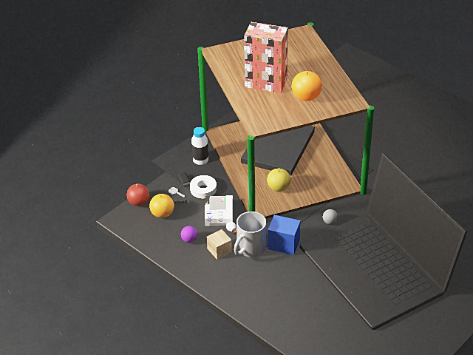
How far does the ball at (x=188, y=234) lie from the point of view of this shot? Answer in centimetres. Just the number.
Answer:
259
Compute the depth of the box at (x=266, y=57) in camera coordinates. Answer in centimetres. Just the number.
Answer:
253
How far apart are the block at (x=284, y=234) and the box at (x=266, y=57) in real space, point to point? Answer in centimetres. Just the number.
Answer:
45
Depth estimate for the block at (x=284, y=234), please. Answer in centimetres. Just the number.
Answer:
254
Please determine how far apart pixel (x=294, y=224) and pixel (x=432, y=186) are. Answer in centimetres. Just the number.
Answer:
44
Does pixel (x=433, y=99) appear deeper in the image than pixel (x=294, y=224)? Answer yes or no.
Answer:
Yes.
